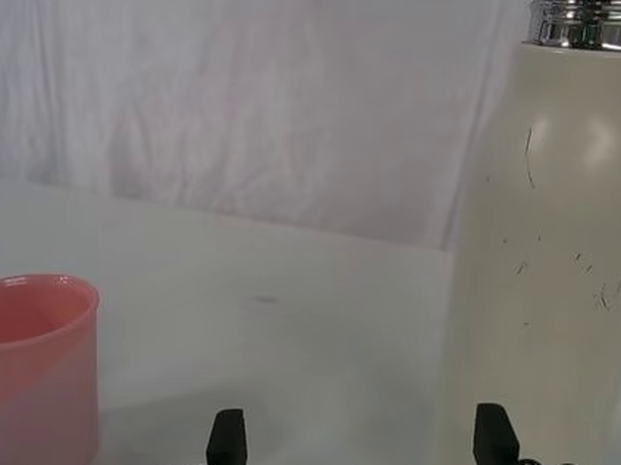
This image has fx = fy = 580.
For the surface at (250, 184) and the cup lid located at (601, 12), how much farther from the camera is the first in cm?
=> about 52.3 centimeters
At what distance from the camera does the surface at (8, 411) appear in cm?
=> about 24.4 centimeters
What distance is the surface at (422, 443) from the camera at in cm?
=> about 30.1 centimeters
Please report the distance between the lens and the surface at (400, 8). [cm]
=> about 56.1 centimeters
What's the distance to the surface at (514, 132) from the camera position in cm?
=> about 17.7 centimeters
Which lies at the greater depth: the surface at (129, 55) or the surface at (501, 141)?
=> the surface at (129, 55)
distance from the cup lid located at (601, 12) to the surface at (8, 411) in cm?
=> about 26.4 centimeters
